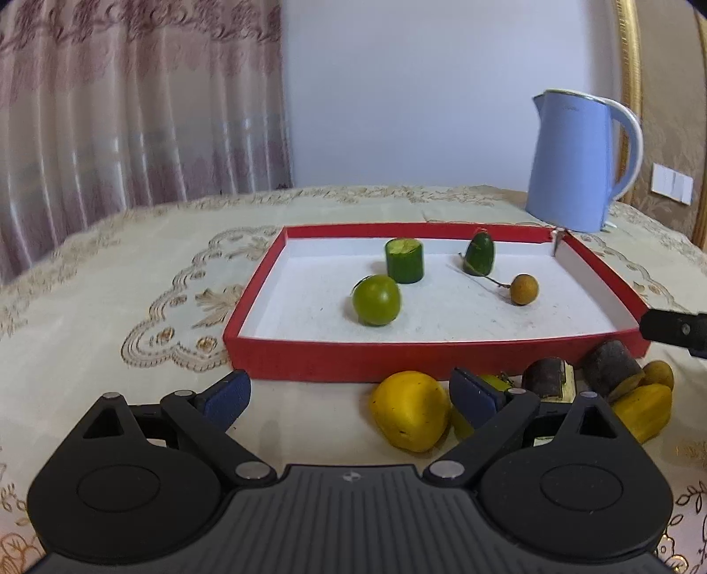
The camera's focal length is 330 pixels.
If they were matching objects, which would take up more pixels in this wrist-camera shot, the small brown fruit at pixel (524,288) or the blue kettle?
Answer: the small brown fruit
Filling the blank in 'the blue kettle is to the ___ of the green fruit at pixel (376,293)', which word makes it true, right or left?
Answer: right
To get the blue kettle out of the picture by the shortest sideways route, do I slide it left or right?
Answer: right
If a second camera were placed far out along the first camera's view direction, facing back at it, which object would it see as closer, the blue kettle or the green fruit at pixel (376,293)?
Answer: the blue kettle
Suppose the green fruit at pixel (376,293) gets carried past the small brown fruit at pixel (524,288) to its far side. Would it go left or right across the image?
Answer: right
